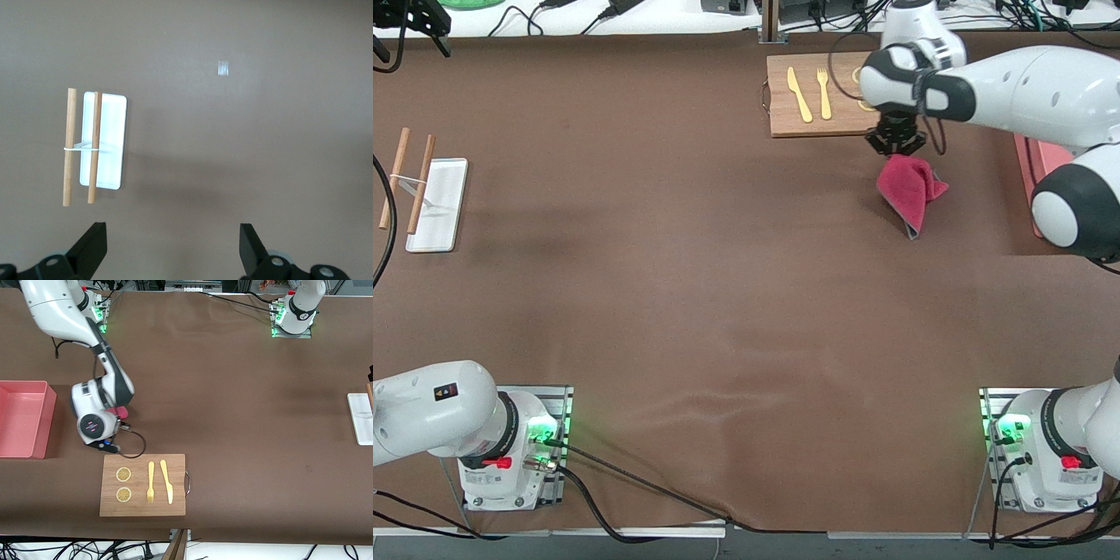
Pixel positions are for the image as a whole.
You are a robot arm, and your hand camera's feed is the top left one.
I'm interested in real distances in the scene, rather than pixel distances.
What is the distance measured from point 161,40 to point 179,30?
0.049m

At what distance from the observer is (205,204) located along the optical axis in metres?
0.591

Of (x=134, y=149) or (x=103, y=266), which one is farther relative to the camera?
(x=103, y=266)

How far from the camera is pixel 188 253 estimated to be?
612 millimetres

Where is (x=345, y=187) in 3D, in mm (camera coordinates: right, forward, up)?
(402, 572, -115)

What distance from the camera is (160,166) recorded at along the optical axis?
1.907 ft

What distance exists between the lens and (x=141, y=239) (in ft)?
2.005

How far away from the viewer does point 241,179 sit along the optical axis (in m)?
0.579

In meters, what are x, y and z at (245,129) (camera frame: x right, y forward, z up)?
(0.144, 0.562, 0.032)

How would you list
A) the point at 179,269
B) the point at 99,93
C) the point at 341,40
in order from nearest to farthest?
the point at 99,93 → the point at 341,40 → the point at 179,269

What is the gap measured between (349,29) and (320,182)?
1.223ft

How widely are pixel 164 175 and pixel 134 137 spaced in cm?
12.3

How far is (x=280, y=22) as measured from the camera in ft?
1.722

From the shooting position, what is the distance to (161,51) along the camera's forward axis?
0.543 meters

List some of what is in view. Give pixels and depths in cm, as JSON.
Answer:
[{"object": "white tray", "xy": [111, 128], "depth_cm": 56.8}]

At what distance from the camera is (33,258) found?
2.068 ft

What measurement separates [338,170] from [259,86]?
0.965 ft

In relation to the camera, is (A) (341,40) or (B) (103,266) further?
(B) (103,266)
